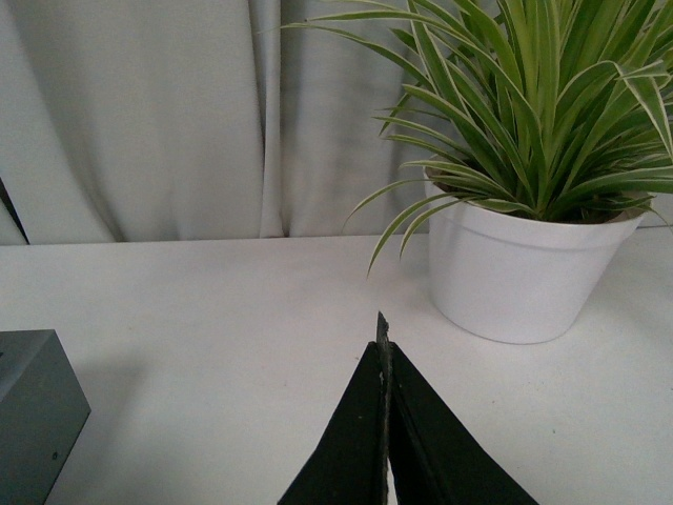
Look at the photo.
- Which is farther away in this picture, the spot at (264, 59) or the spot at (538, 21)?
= spot at (264, 59)
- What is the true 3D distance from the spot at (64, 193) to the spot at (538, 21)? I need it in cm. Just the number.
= 48.7
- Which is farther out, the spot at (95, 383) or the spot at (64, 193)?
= spot at (64, 193)
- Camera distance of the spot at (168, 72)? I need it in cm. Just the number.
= 40.3
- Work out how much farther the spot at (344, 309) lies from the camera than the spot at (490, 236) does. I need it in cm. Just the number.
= 10.1
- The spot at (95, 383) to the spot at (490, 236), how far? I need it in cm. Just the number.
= 33.0
